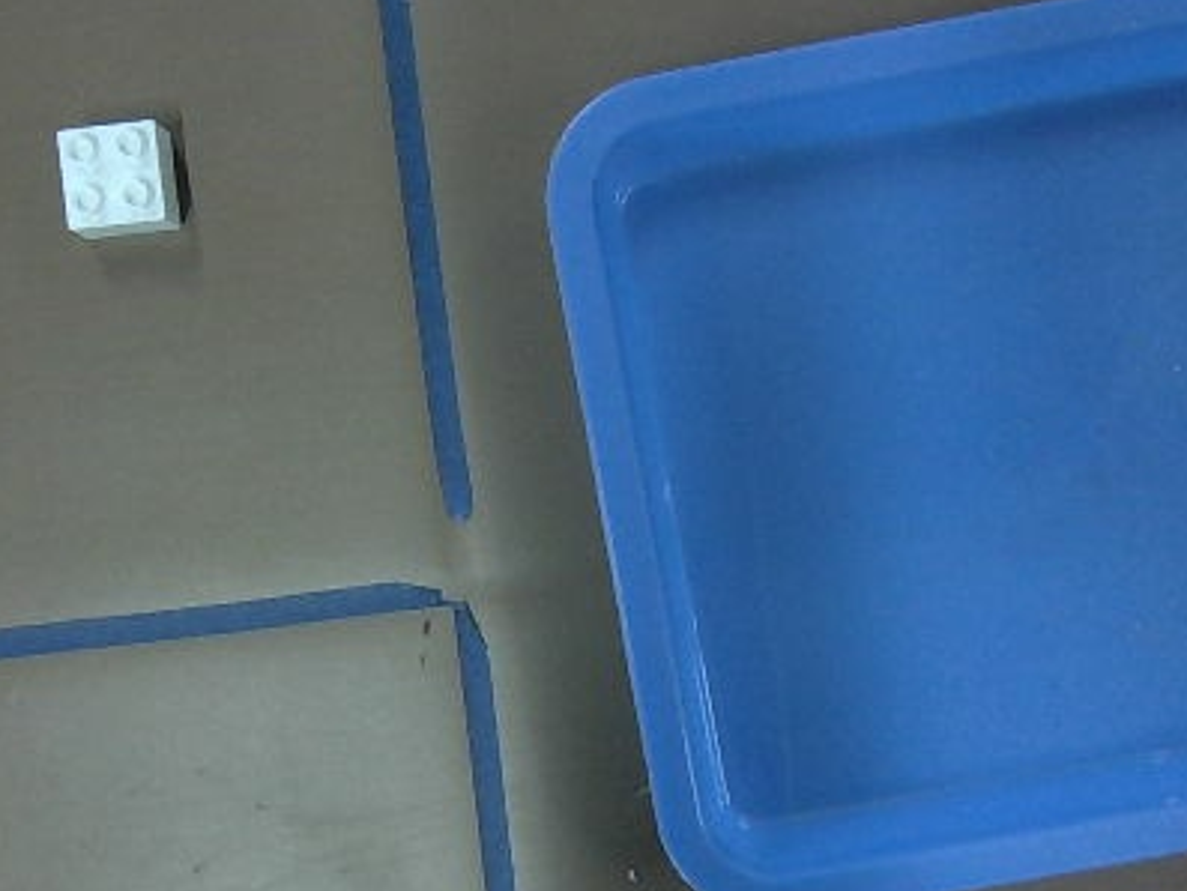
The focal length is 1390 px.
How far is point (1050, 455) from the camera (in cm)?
46.0
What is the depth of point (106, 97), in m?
0.46
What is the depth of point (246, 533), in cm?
46.7
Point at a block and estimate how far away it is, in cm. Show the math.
Location: (115, 168)
Endpoints: (112, 122), (125, 235)
Span in the image = √((125 - 112)² + (235 - 122)²) = 114 px
Real span ≈ 3.6 cm
Depth = focal length · real span / span in the image = 1390 · 3.6 / 114 = 43.9 cm
